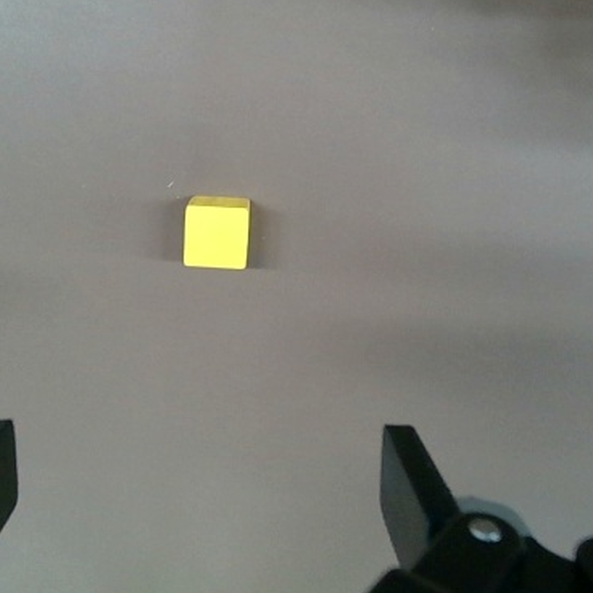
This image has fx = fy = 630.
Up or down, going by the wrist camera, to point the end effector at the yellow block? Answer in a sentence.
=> Nudge it up.
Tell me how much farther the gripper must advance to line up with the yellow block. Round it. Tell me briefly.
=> 33 cm or so.
